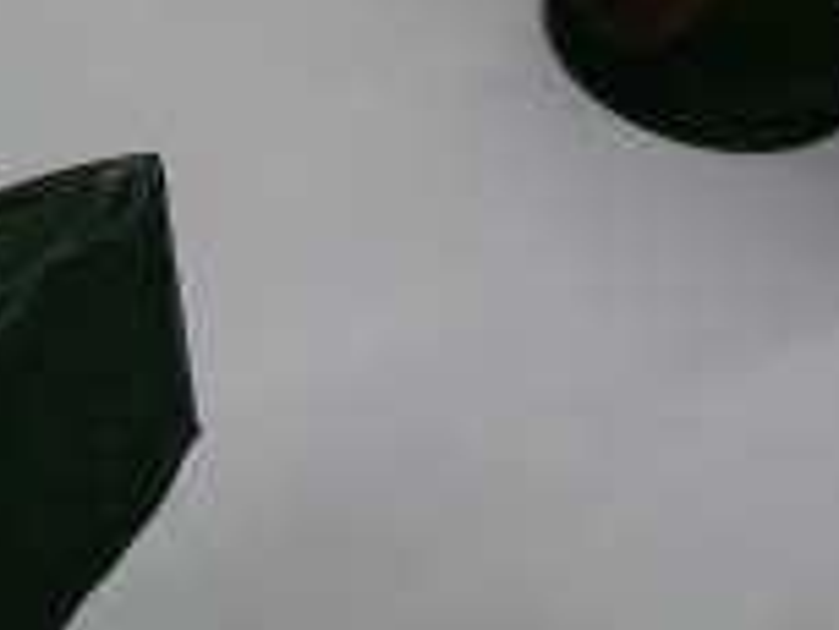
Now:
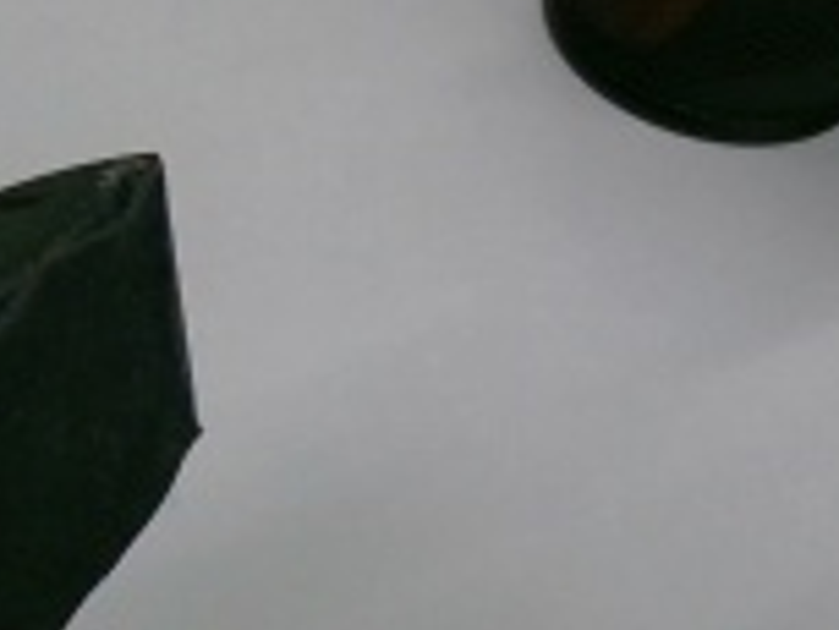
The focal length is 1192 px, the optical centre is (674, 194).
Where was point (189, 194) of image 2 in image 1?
[186, 197]
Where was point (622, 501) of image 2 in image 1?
[621, 507]
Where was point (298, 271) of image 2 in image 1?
[299, 279]
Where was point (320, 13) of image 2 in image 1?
[321, 23]
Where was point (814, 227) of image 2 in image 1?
[812, 234]
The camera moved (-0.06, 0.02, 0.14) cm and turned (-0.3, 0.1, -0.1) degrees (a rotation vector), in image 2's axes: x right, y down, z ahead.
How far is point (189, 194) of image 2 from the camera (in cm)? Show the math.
Same point in image 1: (186, 197)
Lens distortion: small
With the camera's turn undone = (186, 197) rotated by (0.3, -0.1, 0.1) degrees = (184, 190)
Parallax in x = 184 - 189 = -5 px, too small to triangulate
Depth by eye ≈ 21.9 cm
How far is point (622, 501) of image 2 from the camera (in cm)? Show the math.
Same point in image 1: (621, 507)
Lens distortion: small
With the camera's turn undone = (621, 507) rotated by (0.3, -0.1, 0.1) degrees = (618, 500)
Parallax in x = 618 - 622 = -4 px, too small to triangulate
Depth by eye ≈ 19.7 cm
